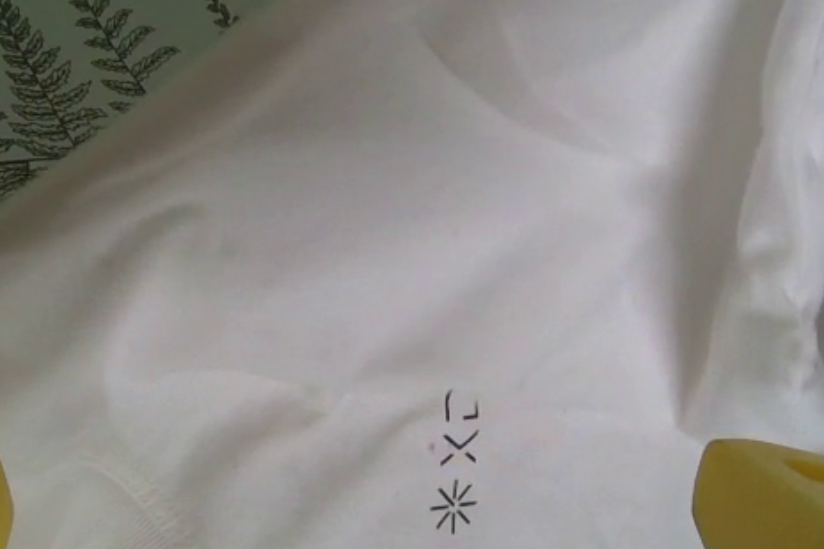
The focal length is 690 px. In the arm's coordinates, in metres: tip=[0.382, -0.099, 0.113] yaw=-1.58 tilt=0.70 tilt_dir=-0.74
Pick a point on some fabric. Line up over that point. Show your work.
Fabric: at (302, 407)
Going straight down, the gripper lands at: (165, 373)
Gap right in the picture ≈ 0.038 m
Gap up in the picture ≈ -0.014 m
Picture right, in the arm's axes = (cos(yaw), sin(yaw)) = (cos(-1.58), sin(-1.58)) = (-0.009, -1.000)
Picture up, in the arm's axes = (-sin(yaw), cos(yaw)) = (1.000, -0.009)
Move = gap right × picture right + gap up × picture up = 0.038 × (-0.009, -1.000) + (-0.014) × (1.000, -0.009) = (-0.014, -0.038) m
Target = tip + move = (0.382, -0.099) + (-0.014, -0.038) = (0.368, -0.137) m
Length of the move = √((-0.014)² + (-0.038)²) = 0.040 m
Lined up already (within 0.02 m)? 0.040 ≥ 0.02, so no
